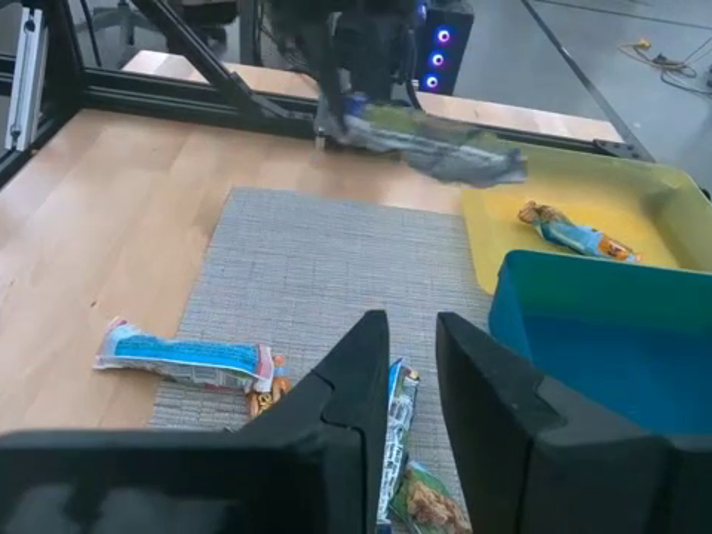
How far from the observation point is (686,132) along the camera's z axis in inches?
112.75

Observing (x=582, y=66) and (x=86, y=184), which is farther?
(x=582, y=66)

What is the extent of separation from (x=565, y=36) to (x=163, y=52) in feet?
12.834

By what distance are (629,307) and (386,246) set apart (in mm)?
229

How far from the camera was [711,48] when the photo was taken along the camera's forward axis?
3.741 meters

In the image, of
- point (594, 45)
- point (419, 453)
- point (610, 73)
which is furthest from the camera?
point (594, 45)

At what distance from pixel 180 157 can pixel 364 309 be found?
0.285 metres

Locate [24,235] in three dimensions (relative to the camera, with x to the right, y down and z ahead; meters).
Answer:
(-0.291, -0.028, 0.427)

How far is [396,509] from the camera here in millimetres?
289

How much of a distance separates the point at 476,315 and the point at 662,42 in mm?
4594

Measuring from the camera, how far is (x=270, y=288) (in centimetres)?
41.9

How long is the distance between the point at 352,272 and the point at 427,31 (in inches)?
85.35

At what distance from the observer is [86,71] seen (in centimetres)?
58.0

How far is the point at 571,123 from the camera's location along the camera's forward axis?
2.434ft

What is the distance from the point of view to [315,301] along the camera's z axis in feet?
1.359

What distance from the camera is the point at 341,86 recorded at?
0.255 m

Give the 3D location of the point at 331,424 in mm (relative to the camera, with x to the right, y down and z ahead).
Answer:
(-3, 20, 61)

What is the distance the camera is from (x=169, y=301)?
395 mm

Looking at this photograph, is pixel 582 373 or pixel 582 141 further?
pixel 582 141

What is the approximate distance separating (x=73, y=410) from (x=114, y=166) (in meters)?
0.286

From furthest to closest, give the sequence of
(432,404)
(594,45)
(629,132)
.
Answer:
(594,45), (629,132), (432,404)

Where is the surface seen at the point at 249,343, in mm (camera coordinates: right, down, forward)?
(-82, 59, 376)

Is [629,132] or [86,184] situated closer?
[86,184]
